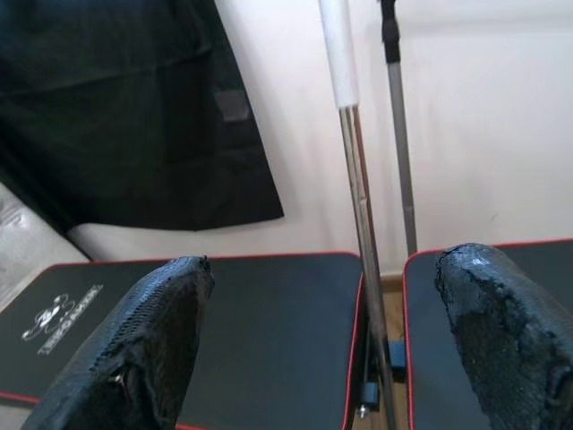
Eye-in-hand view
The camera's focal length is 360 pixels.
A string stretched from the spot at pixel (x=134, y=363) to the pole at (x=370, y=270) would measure 35.9 cm.
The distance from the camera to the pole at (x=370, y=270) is 39.9 cm.
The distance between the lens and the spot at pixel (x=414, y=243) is 80.0 cm.
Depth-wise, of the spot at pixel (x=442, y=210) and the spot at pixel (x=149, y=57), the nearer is the spot at pixel (x=149, y=57).
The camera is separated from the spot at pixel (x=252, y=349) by 45.3 cm.
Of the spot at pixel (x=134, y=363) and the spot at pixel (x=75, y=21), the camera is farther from the spot at pixel (x=75, y=21).
